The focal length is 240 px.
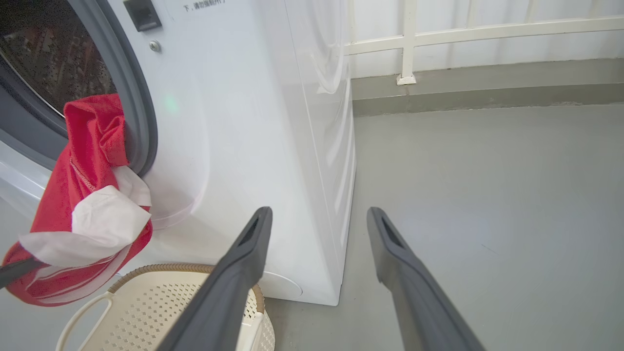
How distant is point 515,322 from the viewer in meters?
0.369

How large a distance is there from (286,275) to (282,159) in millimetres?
221

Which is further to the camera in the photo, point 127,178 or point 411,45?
point 411,45

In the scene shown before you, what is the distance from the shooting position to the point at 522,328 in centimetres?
36.0

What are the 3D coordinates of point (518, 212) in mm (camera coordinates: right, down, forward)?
(463, 37, 518)

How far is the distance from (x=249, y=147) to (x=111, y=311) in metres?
0.403

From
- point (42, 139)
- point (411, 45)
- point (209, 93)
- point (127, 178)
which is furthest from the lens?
point (411, 45)

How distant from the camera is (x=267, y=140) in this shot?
0.201m

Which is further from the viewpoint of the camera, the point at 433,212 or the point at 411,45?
the point at 411,45

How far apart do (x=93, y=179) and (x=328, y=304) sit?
382 mm

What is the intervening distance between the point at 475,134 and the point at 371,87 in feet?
1.525

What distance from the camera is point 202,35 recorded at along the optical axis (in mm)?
153

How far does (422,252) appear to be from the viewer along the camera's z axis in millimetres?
493

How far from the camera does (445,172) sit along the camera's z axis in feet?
2.152

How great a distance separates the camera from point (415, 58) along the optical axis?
1046 mm

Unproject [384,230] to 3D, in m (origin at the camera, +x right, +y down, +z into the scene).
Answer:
(0.029, 0.014, 0.093)

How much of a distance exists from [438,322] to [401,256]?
0.080ft

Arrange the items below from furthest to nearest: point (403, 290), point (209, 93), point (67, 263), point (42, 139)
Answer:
point (42, 139)
point (67, 263)
point (209, 93)
point (403, 290)

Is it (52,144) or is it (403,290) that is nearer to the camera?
(403,290)

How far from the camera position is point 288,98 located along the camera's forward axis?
184mm

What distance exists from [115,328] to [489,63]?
147.7 cm

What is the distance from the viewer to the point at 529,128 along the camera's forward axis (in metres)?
0.730

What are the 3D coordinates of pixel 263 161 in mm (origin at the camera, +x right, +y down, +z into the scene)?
(-44, -31, 218)
